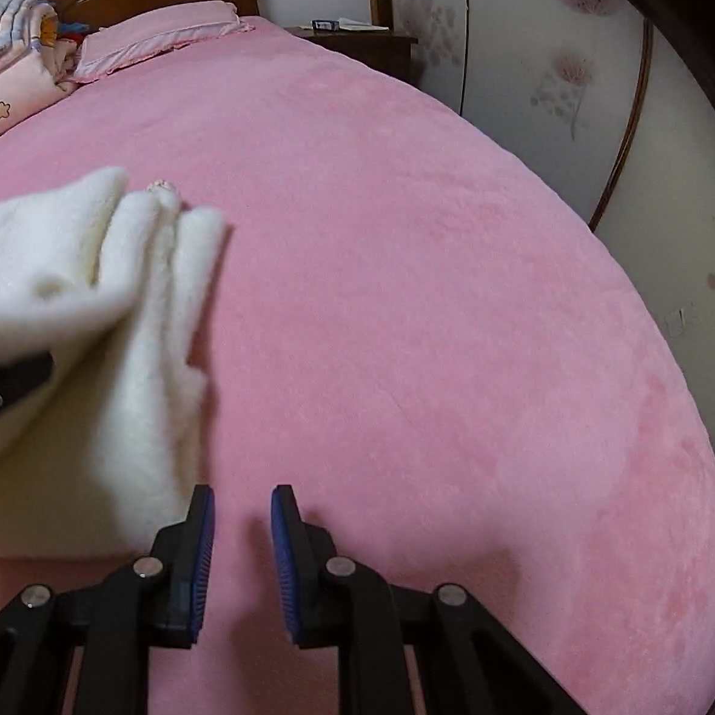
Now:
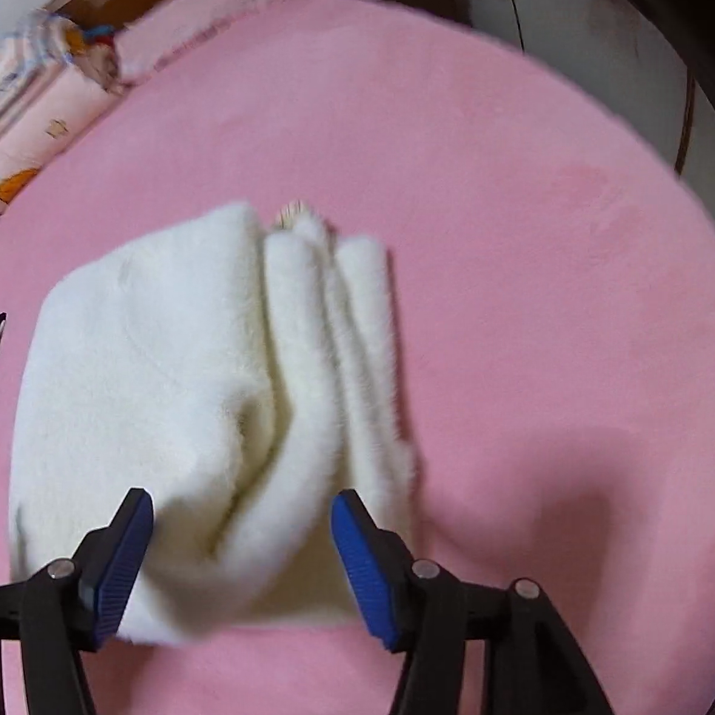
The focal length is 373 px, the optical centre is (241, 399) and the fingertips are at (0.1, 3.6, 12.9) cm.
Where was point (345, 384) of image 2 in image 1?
[145, 297]
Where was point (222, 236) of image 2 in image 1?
[90, 187]
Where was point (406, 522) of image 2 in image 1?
[188, 443]
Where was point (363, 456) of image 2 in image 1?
[141, 352]
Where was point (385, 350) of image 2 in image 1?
[195, 287]
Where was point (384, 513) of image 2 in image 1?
[154, 414]
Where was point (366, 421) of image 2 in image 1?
[153, 328]
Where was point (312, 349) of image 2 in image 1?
[124, 259]
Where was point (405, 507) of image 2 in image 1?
[184, 425]
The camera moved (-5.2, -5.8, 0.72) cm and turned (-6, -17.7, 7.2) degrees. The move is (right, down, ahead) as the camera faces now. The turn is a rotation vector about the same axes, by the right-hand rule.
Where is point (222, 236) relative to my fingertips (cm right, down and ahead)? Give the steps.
In image 1: (90, 187)
Lens distortion: too large to triangulate
Depth ≈ 22.8 cm
Right of the camera ≈ -1.3 cm
Down from the camera ≈ -10.7 cm
From the fingertips = (right, down, depth) - fingertips = (-1.3, -10.7, 22.8) - (0.1, 3.6, 12.9) = (-1.4, -14.3, 9.9) cm
Between the fingers? no
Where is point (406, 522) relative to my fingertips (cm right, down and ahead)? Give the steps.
In image 1: (188, 443)
Lens distortion: too large to triangulate
Depth ≈ 16.6 cm
Right of the camera ≈ 8.2 cm
Down from the camera ≈ 6.2 cm
From the fingertips = (right, down, depth) - fingertips = (8.2, 6.2, 16.6) - (0.1, 3.6, 12.9) = (8.1, 2.6, 3.7) cm
Between the fingers? no
